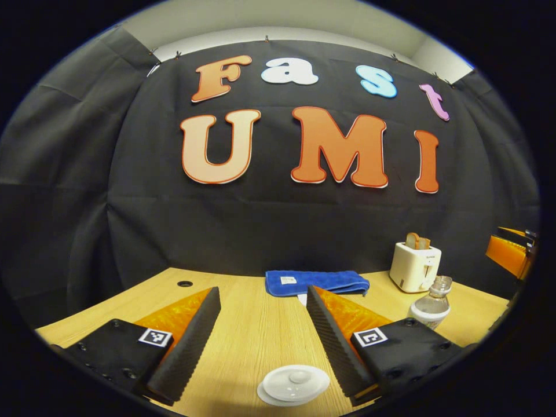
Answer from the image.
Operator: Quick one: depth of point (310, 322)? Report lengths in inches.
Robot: 14.9 in
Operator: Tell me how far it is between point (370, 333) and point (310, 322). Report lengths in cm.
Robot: 40.5 cm
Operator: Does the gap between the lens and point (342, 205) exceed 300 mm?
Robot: yes
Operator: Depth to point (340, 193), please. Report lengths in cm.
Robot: 61.3 cm
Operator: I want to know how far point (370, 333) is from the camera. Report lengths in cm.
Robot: 6.4 cm
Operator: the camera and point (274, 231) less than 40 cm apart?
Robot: no
